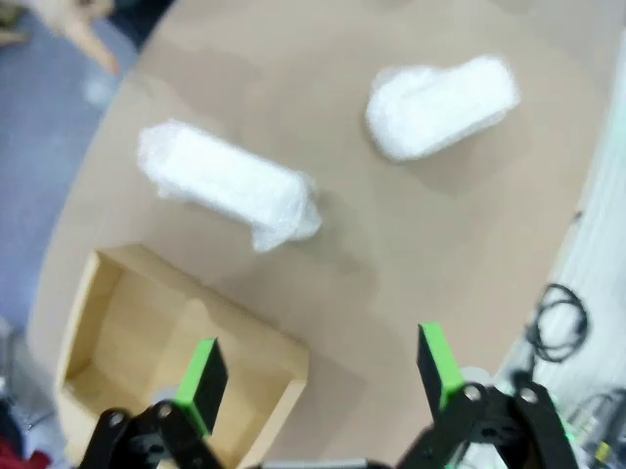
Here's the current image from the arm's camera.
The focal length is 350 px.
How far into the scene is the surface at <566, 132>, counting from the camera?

around 37 centimetres

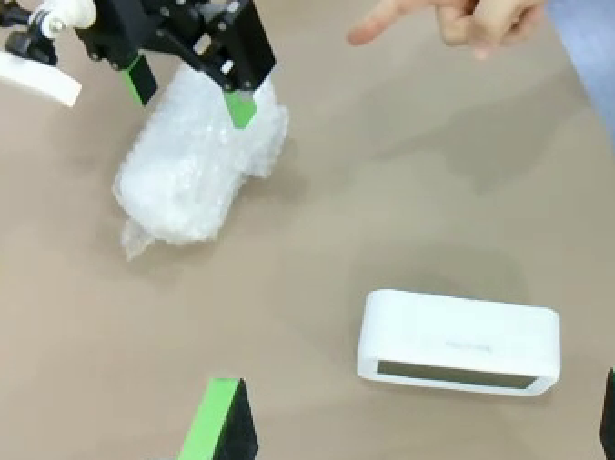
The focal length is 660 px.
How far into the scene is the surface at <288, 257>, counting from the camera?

around 53 centimetres

